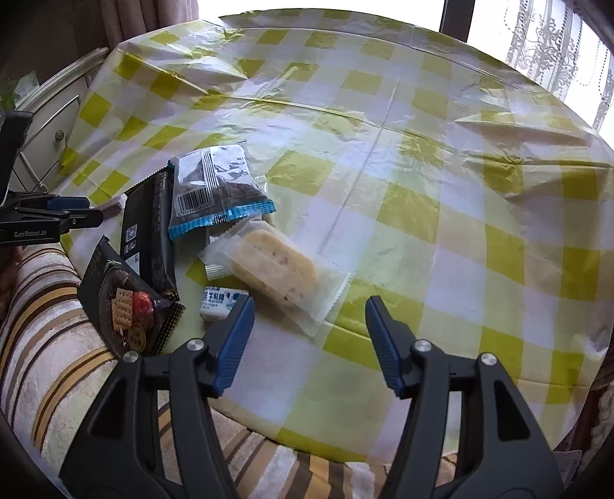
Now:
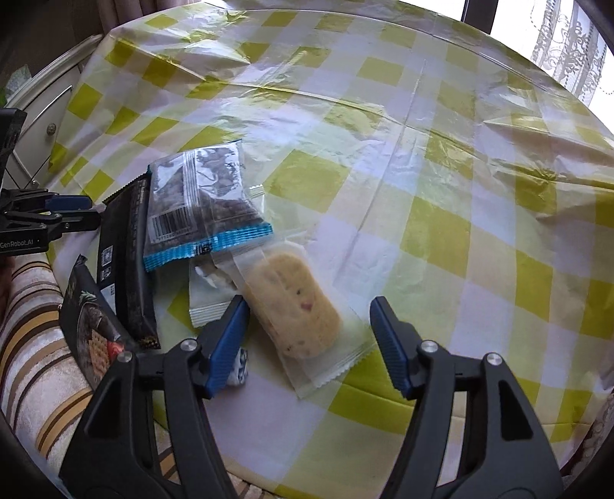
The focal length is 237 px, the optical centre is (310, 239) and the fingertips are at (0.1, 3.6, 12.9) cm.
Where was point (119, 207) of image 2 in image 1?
[142, 194]
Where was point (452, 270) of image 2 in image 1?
[423, 238]
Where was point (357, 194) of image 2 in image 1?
[341, 182]
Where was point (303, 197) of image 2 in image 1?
[296, 185]
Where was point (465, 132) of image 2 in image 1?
[437, 130]
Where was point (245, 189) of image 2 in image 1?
[251, 176]
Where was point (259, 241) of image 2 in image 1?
[263, 213]
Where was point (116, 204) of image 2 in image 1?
[139, 192]
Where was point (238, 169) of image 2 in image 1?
[245, 162]
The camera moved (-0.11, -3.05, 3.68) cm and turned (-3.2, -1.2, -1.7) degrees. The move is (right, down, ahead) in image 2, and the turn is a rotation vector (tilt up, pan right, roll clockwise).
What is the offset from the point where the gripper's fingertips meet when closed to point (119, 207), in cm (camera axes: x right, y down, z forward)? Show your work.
In image 1: (142, 194)
Lens distortion: too large to triangulate
Depth by eye: about 13.7 cm
Right of the camera: about -14.8 cm
Down from the camera: about -2.5 cm
Offset = (right, down, depth) - fingertips = (-14.8, -2.5, 13.7) - (0.1, 3.6, 12.9) = (-14.9, -6.1, 0.8) cm
If I closed now, would that point be between the fingertips? no
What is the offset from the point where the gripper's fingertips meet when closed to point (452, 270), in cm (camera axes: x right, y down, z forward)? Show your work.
In image 1: (423, 238)
Lens distortion: too large to triangulate
Depth by eye: about 14.5 cm
Right of the camera: about 10.0 cm
Down from the camera: about 2.2 cm
Offset = (right, down, depth) - fingertips = (10.0, 2.2, 14.5) - (0.1, 3.6, 12.9) = (9.9, -1.4, 1.6) cm
If I closed now, would that point be between the fingertips? no
